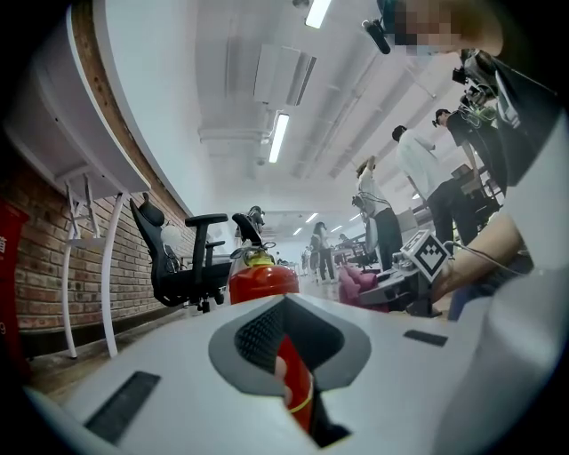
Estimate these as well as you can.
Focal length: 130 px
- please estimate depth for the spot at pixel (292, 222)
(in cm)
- 545.2 cm.
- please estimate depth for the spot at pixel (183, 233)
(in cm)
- 174.4 cm.
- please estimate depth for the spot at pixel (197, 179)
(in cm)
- 206.1 cm.
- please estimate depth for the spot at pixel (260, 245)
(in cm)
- 25.2 cm.
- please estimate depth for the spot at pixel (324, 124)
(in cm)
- 248.5 cm.
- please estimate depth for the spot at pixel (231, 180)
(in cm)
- 353.8 cm.
